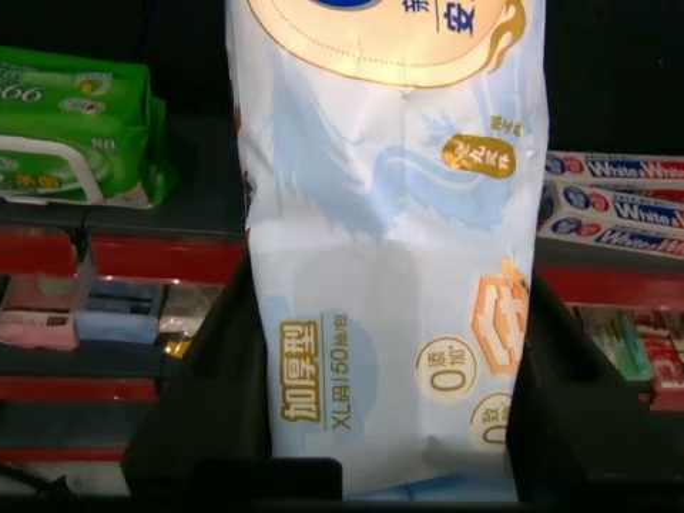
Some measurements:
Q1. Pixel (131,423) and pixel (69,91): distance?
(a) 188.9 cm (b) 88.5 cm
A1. (b) 88.5 cm

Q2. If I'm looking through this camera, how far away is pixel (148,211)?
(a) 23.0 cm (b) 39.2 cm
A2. (b) 39.2 cm

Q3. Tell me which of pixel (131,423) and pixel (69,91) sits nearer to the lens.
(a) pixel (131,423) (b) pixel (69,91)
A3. (b) pixel (69,91)

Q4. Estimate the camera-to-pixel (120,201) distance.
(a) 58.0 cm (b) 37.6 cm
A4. (b) 37.6 cm

